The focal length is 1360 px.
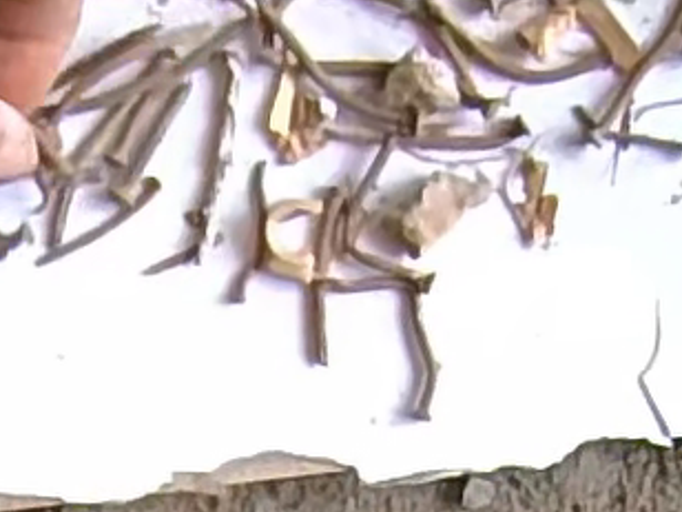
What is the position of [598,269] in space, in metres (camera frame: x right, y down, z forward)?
(0.062, 0.003, 0.323)

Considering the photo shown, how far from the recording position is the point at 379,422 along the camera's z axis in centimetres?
31.6

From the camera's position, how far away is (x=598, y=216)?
0.322m

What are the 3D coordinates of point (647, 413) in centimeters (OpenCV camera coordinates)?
(7.4, 3.8, 32.3)

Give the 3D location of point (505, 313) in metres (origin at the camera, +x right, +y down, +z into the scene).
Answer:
(0.039, 0.014, 0.320)

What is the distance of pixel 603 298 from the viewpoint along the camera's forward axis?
0.323 metres

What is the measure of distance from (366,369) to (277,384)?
0.82 inches

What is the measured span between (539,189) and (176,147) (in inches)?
3.32

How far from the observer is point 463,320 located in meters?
0.318

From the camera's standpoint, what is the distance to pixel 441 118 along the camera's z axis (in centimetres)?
31.8

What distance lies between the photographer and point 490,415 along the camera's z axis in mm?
318

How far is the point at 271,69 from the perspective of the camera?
1.032 ft

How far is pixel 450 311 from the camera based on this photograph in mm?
318

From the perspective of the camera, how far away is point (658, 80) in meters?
0.323
